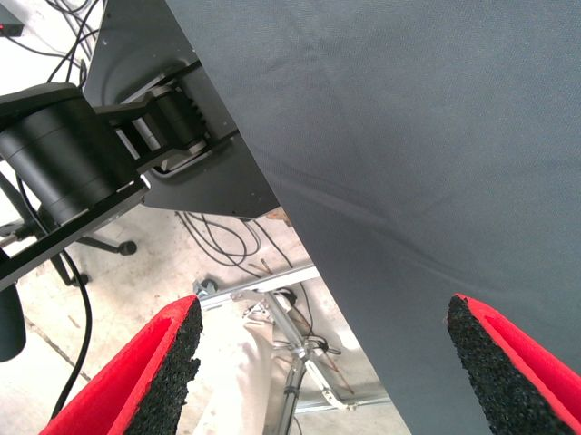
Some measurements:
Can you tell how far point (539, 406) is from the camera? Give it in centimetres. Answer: approximately 6.2 cm
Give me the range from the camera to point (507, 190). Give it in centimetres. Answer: approximately 20.4 cm
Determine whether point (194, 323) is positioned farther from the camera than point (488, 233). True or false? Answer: false
